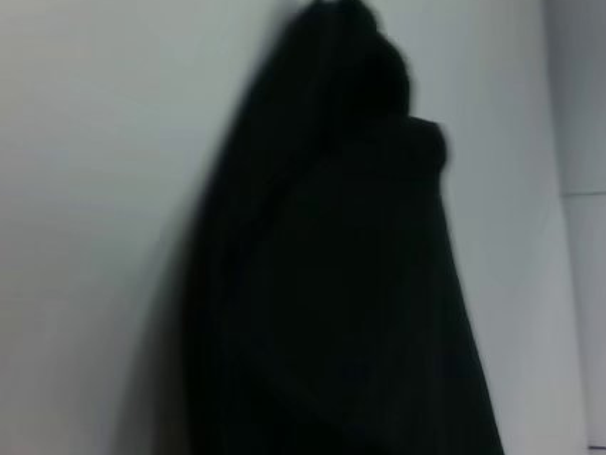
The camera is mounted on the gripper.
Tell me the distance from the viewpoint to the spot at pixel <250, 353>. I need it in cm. It's roughly 20.4 cm from the lens.
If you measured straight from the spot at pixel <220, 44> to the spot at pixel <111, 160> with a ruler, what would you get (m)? Best guess: 0.063 m.
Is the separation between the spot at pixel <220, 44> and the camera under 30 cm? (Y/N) Y
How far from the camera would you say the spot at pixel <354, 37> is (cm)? Looks like 29.6 cm.
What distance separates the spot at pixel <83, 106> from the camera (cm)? It's 16.7 cm away.
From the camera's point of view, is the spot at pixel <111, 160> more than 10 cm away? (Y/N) Y
